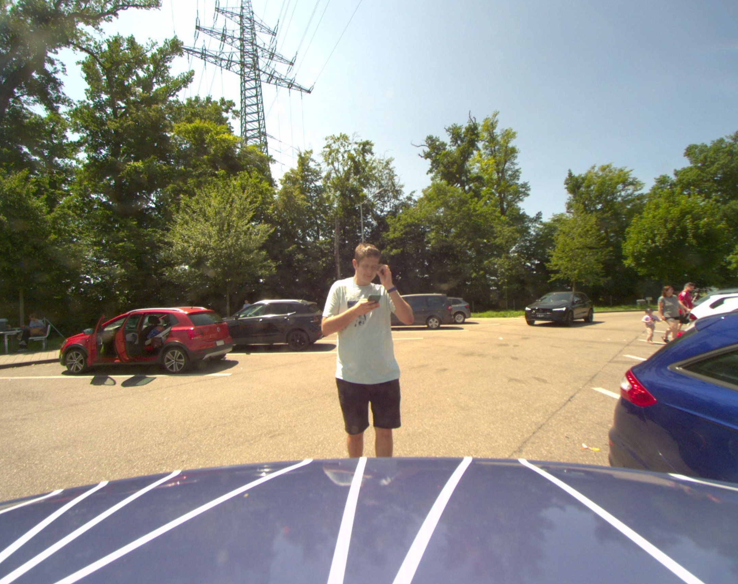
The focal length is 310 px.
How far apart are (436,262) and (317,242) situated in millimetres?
10690

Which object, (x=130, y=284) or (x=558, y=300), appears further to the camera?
(x=130, y=284)

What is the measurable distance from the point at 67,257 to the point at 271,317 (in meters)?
9.94

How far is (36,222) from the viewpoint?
1214 cm

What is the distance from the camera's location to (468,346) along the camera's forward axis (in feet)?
33.4

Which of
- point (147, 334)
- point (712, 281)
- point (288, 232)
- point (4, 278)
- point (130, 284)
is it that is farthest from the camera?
point (712, 281)

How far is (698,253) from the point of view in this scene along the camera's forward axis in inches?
932

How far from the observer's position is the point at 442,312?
14.6 metres

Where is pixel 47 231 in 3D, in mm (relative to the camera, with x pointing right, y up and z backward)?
(-12568, 2345, -11987)

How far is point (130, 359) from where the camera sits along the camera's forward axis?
6.55 m

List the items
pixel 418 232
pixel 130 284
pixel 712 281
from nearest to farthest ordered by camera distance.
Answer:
pixel 130 284
pixel 418 232
pixel 712 281

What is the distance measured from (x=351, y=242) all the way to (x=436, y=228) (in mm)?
8146

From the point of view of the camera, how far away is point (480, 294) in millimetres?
32127

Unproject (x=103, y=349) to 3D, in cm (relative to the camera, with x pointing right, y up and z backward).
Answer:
(-616, -134, -702)

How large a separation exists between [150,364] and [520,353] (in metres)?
9.40

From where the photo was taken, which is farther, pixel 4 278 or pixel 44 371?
pixel 4 278

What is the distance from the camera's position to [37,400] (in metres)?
5.60

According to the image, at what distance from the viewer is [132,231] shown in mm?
20294

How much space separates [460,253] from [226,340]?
25912 millimetres

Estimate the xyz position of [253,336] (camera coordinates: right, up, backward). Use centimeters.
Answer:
(-354, -137, -941)

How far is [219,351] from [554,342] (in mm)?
10318

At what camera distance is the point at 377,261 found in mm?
28649
